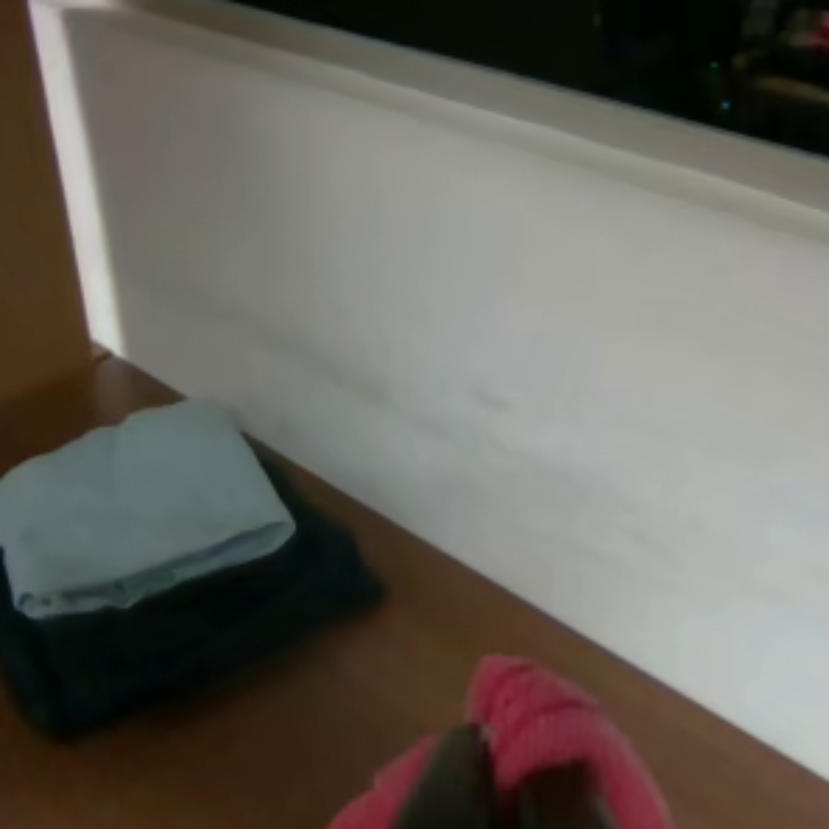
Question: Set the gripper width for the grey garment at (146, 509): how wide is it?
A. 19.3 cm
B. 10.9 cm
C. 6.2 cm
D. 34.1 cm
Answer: A. 19.3 cm

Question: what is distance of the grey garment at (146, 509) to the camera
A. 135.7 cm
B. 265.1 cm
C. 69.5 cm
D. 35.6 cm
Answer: C. 69.5 cm

